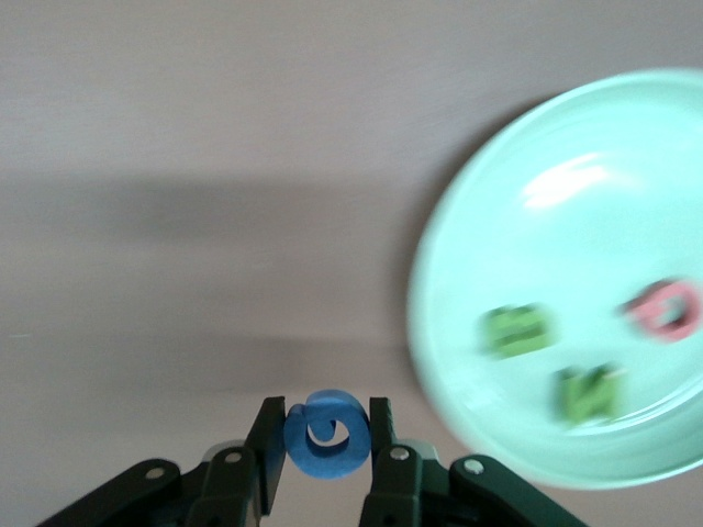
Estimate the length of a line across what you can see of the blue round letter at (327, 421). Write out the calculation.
Real size ≈ 3.1 cm
Endpoints: (327, 390), (327, 479)
Size in the image = 479 - 390 = 89 px
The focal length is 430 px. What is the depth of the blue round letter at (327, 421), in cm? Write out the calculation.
Depth = focal length × real size / size in the image = 430 × 3.1 / 89 = 15.0 cm
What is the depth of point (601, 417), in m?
0.224
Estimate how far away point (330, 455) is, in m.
0.150
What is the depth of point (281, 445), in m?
0.149
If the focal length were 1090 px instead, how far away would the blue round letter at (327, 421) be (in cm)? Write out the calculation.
Depth = focal length × real size / size in the image = 1090 × 3.1 / 89 = 38.0 cm
